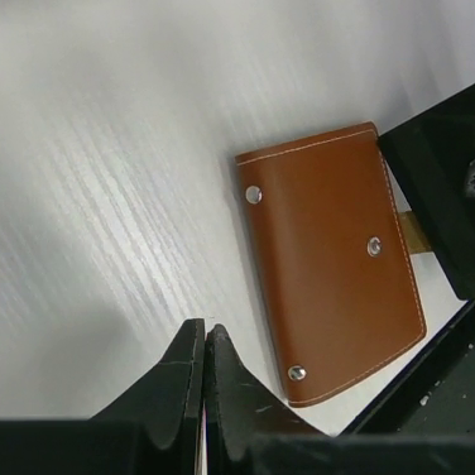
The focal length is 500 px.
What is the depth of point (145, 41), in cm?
17.2
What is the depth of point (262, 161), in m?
0.19
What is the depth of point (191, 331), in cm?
13.5
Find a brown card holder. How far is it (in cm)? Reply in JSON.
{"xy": [337, 279], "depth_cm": 20.5}
